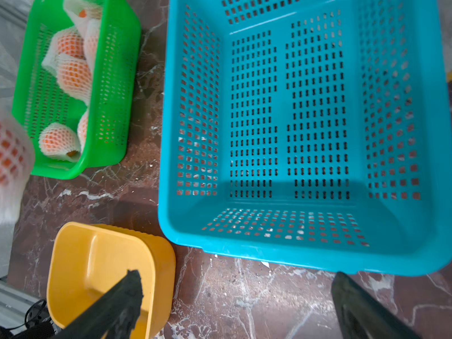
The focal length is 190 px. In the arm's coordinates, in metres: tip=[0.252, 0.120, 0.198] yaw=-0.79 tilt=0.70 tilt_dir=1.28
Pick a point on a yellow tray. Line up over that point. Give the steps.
Yellow tray: pixel (95, 252)
Going straight down, the gripper lands at: (269, 243)
Offset right in the picture ≈ -0.387 m
Offset up in the picture ≈ -0.070 m
Picture right, in the arm's axes = (cos(yaw), sin(yaw)) = (cos(-0.79), sin(-0.79)) = (0.704, -0.710)
Picture up, in the arm's axes = (-sin(yaw), cos(yaw)) = (0.710, 0.704)
Move = offset right × picture right + offset up × picture up = -0.387 × (0.704, -0.710) + (-0.070) × (0.710, 0.704) = (-0.322, 0.225) m
New position = tip + move = (0.252, 0.120) + (-0.322, 0.225) = (-0.070, 0.345) m
Length of the move = √((-0.322)² + 0.225²) = 0.393 m
Lined up to begin with (within 0.02 m)? 0.393 ≥ 0.02, so no
